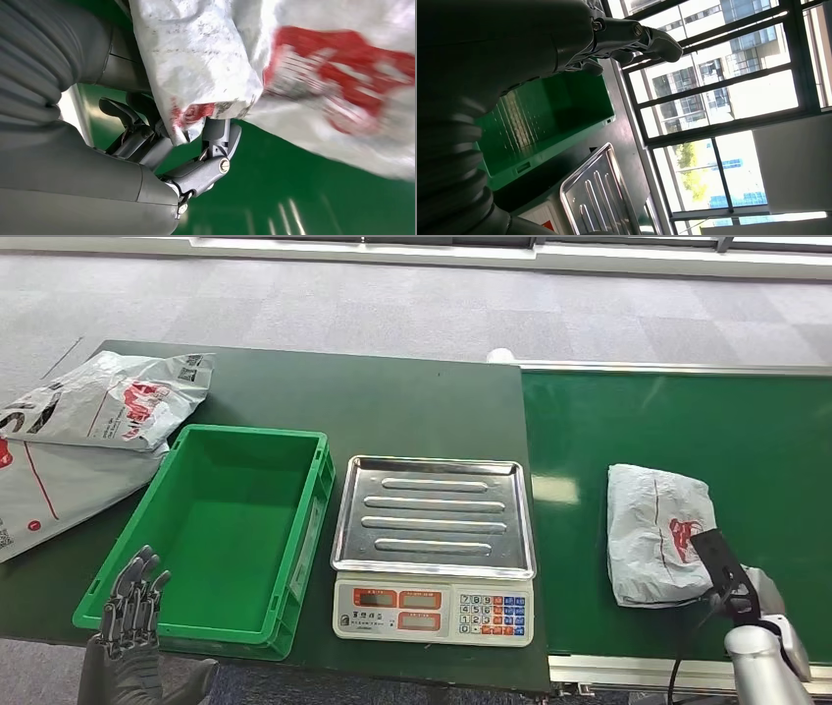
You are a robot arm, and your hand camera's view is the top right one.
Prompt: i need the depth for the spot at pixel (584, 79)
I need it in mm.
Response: 551 mm

